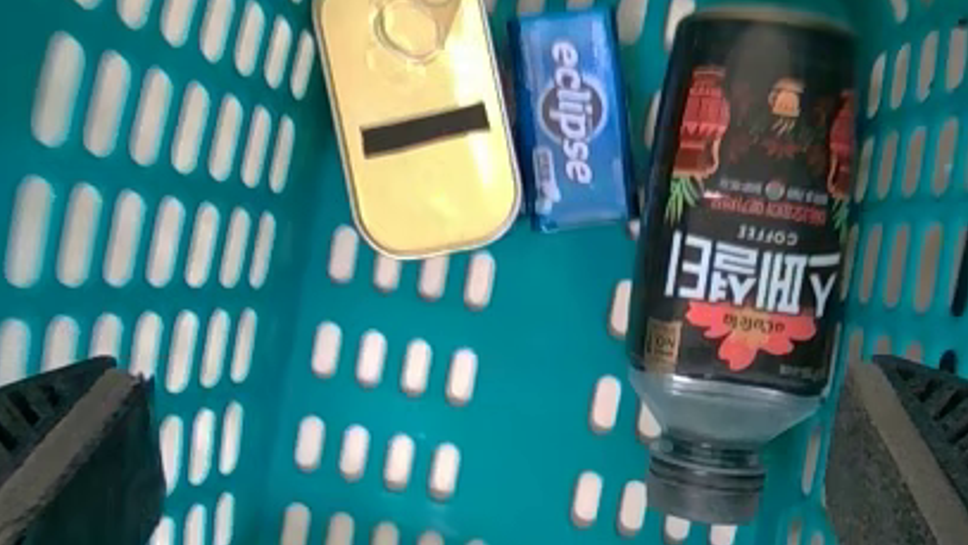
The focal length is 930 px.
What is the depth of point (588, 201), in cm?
32.8
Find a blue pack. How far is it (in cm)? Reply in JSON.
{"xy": [576, 117], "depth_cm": 32.8}
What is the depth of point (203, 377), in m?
0.31
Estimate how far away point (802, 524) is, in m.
0.32
